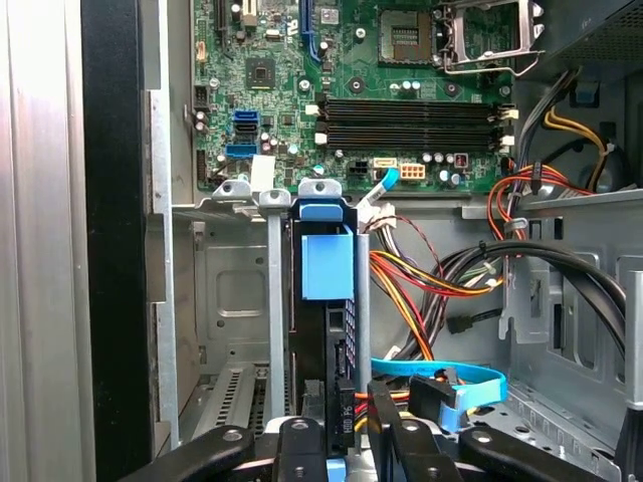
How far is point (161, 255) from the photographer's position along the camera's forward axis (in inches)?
5.62

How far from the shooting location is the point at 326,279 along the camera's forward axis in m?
0.158

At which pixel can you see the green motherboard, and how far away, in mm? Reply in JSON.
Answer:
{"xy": [382, 70], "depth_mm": 299}

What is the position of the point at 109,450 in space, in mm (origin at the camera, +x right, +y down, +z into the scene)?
(-74, 71, 136)

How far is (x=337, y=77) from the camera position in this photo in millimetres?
296

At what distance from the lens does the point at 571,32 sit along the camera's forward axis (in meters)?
0.257

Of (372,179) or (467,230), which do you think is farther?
(467,230)

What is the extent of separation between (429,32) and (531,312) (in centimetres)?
22.0

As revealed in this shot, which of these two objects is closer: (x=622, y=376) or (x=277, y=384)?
(x=277, y=384)

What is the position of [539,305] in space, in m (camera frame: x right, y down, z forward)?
(0.150, 0.041, 0.273)

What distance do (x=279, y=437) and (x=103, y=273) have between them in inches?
3.18

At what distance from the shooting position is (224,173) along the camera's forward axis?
11.35 inches

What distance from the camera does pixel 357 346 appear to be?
16.8cm

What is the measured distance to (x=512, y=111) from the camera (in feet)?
0.951

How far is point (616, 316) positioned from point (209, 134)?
0.902ft

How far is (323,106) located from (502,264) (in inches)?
6.65

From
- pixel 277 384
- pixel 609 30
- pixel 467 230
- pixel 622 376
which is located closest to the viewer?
pixel 277 384

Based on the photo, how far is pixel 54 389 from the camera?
11.83 inches
